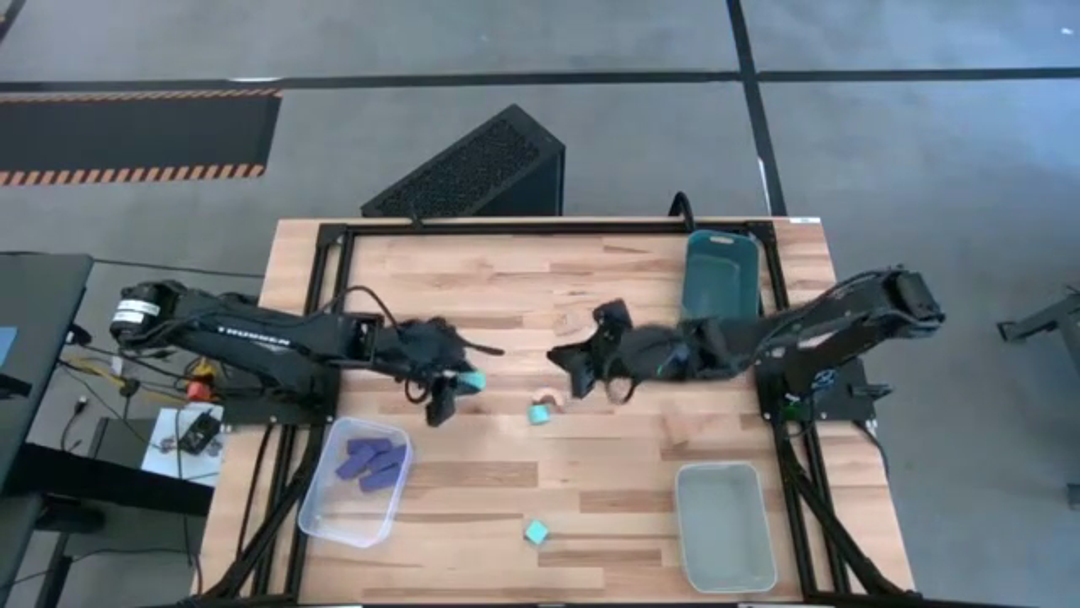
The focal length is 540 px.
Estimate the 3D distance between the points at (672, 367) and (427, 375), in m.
0.386
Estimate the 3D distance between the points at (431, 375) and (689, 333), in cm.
40.1
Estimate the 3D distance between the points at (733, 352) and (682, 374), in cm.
7.0
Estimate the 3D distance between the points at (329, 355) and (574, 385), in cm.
33.9
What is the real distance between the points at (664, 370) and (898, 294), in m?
0.319
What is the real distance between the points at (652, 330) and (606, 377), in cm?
13.5
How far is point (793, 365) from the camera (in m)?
0.896
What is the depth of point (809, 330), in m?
0.657
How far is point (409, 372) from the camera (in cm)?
82.3
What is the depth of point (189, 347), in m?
0.764
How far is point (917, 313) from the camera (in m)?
0.663
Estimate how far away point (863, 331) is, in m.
0.757
